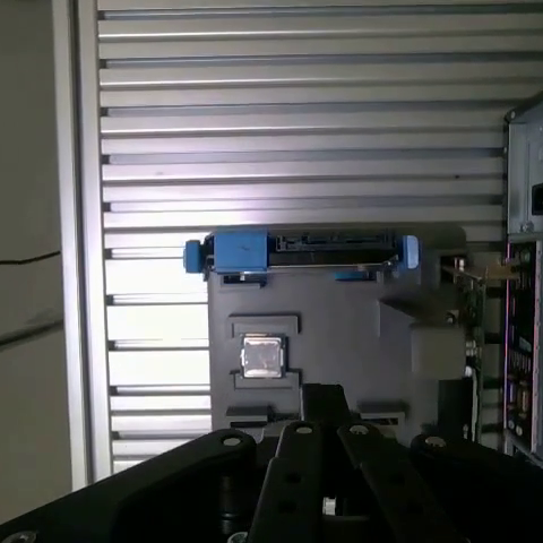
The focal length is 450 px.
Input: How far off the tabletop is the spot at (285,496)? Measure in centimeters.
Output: roughly 29.9cm
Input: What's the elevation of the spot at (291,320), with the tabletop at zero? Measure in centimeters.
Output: roughly 1.7cm
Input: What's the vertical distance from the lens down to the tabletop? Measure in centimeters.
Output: roughly 37.9cm
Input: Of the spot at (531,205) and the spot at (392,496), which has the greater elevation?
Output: the spot at (392,496)
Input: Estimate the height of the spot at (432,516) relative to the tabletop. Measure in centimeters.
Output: roughly 30.7cm
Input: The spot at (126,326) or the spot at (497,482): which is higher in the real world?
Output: the spot at (497,482)
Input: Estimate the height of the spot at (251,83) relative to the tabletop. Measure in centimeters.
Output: roughly 0.0cm
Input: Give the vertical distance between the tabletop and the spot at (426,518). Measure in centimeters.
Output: roughly 30.8cm
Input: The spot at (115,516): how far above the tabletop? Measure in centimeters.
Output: roughly 30.1cm
